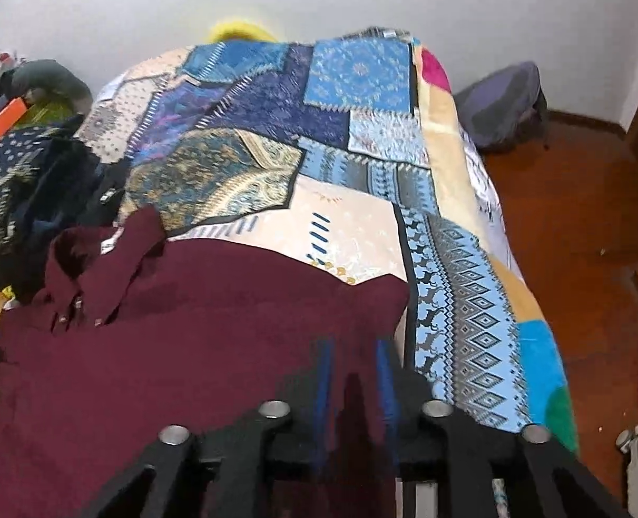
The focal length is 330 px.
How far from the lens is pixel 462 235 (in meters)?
0.279

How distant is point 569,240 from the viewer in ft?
2.844

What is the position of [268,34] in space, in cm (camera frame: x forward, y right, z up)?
(112.0, -23.2, 94.1)

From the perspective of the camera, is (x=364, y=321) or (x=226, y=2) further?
(x=226, y=2)

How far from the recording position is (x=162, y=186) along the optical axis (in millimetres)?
315

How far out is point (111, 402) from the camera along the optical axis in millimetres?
170

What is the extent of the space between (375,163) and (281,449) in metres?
0.413

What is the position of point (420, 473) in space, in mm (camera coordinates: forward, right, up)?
(61, 22, -50)

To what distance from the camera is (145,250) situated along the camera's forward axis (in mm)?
264

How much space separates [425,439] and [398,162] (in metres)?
0.417

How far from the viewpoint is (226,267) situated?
8.92 inches

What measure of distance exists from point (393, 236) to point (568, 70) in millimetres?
1675

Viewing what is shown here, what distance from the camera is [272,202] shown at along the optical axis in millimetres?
262

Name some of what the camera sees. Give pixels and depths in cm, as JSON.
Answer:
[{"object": "patchwork bedspread", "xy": [339, 141], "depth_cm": 43.8}, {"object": "wooden floor", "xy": [586, 244], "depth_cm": 84.6}]

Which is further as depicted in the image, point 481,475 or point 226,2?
point 226,2

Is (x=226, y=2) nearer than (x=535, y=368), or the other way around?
(x=535, y=368)

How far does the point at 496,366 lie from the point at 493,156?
1.223 meters

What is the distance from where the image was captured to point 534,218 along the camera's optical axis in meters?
0.940
